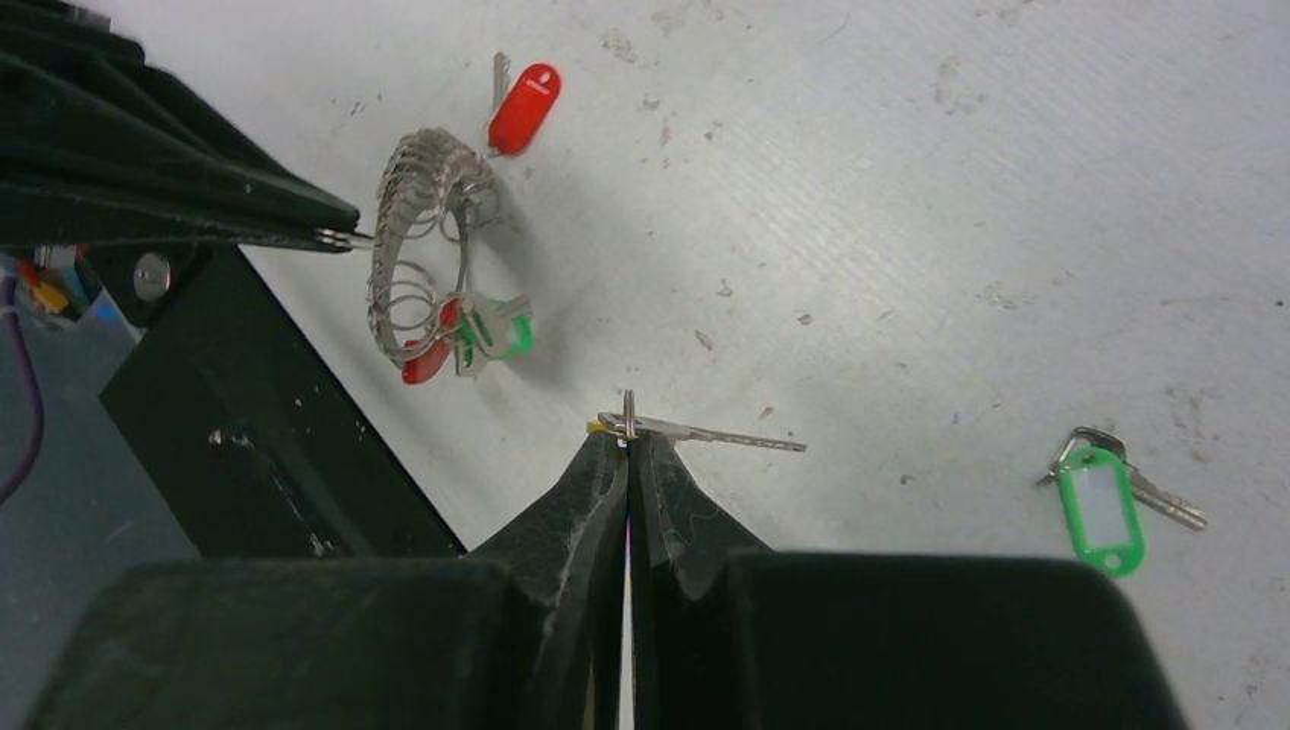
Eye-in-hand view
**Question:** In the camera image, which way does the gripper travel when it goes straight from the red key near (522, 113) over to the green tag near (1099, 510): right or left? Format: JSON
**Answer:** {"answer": "right"}

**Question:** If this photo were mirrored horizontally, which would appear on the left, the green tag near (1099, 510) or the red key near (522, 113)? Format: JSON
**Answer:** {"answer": "the green tag"}

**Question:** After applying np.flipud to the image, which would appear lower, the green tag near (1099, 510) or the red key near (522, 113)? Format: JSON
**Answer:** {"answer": "the red key"}

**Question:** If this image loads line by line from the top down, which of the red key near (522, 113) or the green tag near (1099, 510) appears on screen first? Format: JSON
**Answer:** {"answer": "the red key"}

